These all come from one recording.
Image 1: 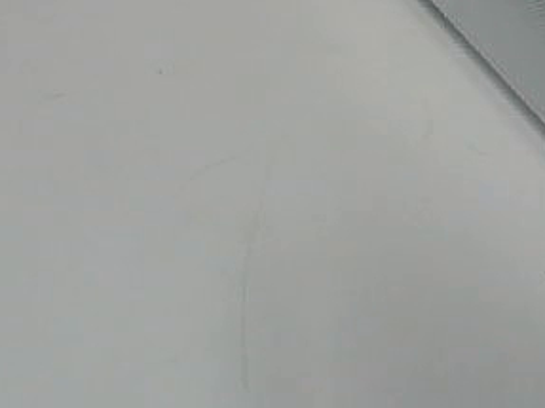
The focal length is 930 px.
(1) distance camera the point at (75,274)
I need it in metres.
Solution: around 0.424 m
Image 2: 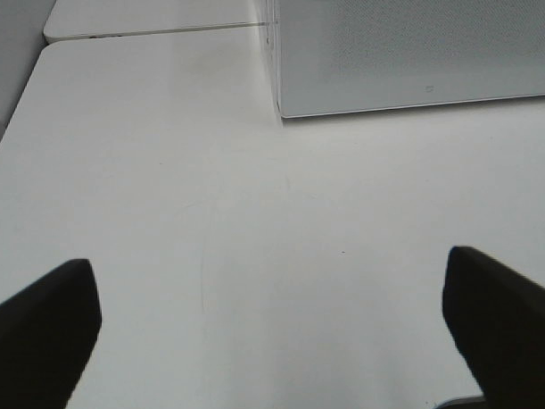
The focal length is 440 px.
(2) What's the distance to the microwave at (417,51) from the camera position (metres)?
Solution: around 0.472 m
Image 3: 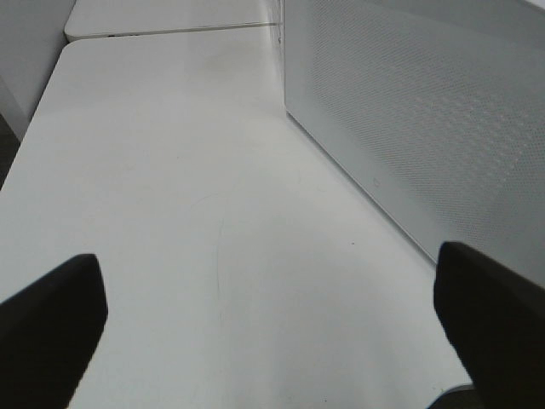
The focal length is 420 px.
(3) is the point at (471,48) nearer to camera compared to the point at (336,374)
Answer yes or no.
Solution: yes
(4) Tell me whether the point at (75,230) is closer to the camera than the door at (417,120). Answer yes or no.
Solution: no
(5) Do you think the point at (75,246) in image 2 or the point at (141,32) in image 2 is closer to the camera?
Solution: the point at (75,246) in image 2
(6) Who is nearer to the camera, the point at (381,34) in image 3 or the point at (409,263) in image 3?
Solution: the point at (381,34) in image 3
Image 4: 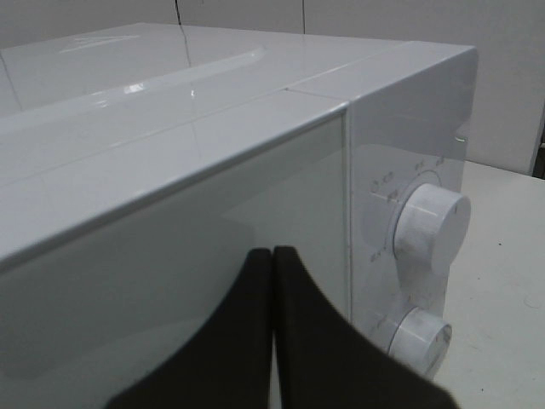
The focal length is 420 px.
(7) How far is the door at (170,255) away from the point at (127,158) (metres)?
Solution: around 0.027 m
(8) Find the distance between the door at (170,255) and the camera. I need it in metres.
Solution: around 0.097 m
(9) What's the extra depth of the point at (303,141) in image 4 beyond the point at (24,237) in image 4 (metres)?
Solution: around 0.041 m
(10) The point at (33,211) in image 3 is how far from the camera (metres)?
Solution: around 0.458 m
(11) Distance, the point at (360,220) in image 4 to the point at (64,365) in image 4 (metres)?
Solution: around 0.102 m
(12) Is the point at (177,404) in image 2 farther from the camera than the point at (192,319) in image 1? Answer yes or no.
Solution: no
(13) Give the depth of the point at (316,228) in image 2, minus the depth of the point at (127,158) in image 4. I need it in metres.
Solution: 0.333 m
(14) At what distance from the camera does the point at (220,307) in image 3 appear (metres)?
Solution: around 0.376 m
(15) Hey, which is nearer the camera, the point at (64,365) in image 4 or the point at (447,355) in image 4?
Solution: the point at (64,365) in image 4
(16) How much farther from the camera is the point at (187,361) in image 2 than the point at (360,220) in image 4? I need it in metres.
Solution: 0.207 m
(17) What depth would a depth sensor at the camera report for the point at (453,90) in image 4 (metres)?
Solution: around 0.177 m
